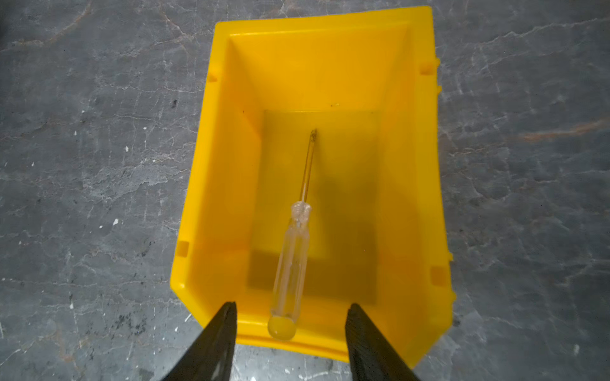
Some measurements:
Prompt: The yellow bin at (225, 197) is how far from the camera in inches?
Response: 5.2 inches

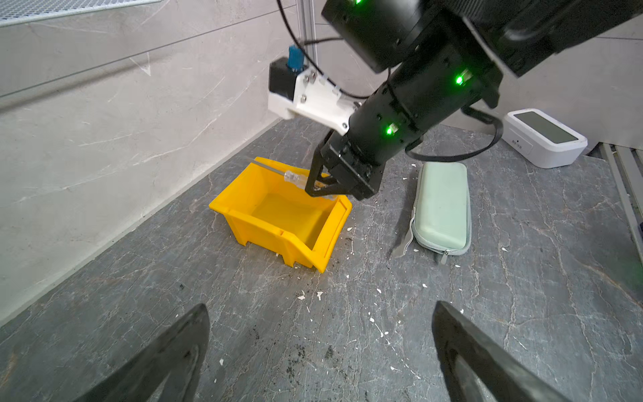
Prompt: The surface at (305, 26) is how far from the camera in inches?
Response: 25.6 inches

